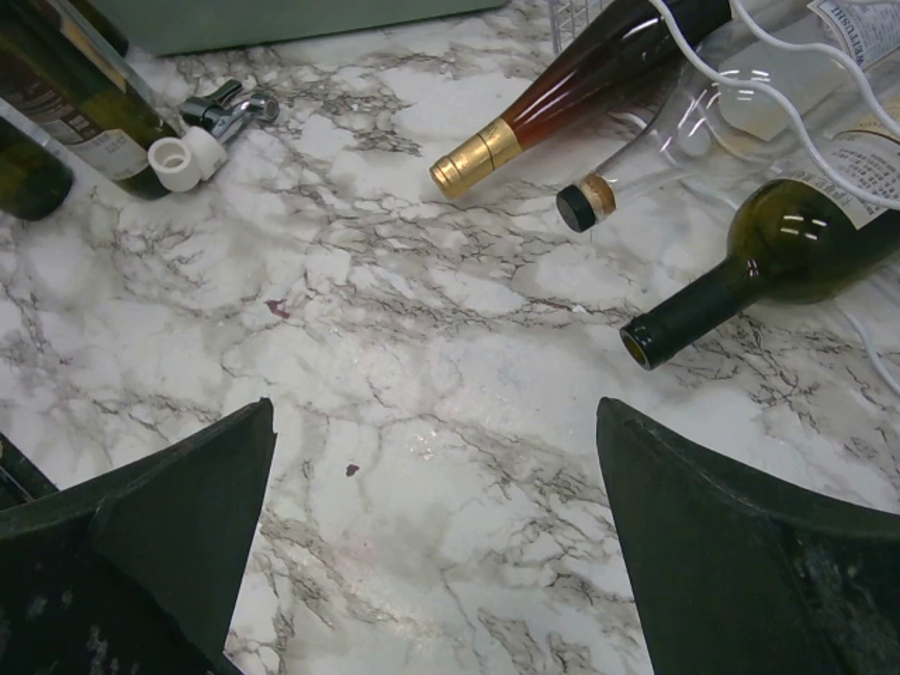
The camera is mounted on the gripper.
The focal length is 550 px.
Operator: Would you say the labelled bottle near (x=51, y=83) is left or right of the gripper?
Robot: Left
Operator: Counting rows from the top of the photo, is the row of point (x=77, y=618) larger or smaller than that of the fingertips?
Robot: Larger
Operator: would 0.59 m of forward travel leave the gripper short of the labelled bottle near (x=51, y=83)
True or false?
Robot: False
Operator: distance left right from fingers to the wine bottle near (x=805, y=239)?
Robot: 18.8 cm to the right
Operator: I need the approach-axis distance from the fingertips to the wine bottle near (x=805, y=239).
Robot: Approx. 14.1 cm
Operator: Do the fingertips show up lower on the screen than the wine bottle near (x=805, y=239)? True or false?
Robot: True
